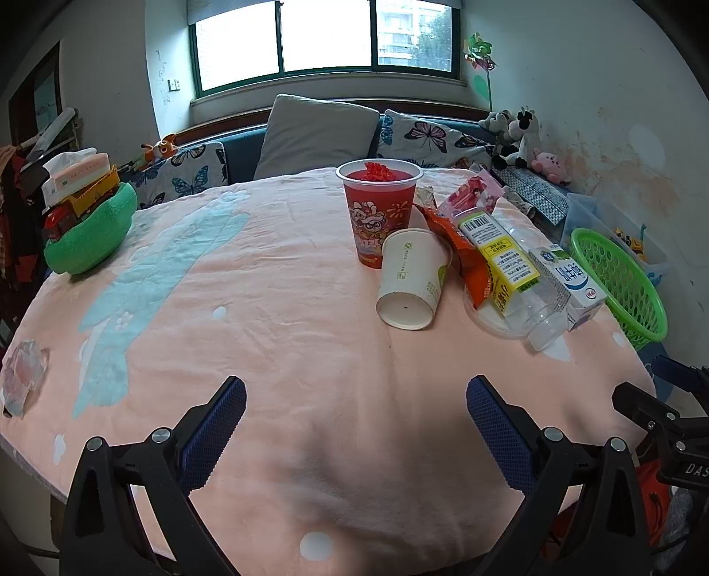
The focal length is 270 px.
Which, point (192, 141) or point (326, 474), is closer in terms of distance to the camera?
point (326, 474)

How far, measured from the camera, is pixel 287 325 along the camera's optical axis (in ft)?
0.86

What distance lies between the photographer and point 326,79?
4.625 ft

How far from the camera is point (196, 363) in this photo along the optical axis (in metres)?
0.23

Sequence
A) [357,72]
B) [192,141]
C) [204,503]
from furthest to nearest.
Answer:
[357,72], [192,141], [204,503]

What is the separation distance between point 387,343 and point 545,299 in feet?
0.50

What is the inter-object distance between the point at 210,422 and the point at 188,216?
21.26 inches

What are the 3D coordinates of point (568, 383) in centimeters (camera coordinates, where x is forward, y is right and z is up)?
(19.6, 21.0, -8.0)

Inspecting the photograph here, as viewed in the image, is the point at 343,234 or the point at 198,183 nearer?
the point at 343,234

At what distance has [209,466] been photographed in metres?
0.07

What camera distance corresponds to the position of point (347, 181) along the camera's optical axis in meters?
0.24

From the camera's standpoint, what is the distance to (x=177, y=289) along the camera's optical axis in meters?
0.32

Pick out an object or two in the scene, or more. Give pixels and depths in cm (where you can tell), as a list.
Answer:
- red cup (379, 208): 25.6 cm
- green bowl (88, 230)
- clear plastic bottle (510, 270)
- crumpled clear wrapper (24, 371)
- milk carton (570, 283): 23.7 cm
- orange snack wrapper (470, 257): 23.8 cm

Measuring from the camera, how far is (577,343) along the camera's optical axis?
0.743 ft

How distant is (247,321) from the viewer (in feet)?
0.88

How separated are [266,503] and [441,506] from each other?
120 mm

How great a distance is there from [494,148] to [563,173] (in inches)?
15.93

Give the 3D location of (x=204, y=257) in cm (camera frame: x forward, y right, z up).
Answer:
(36.3, -22.3, 6.6)
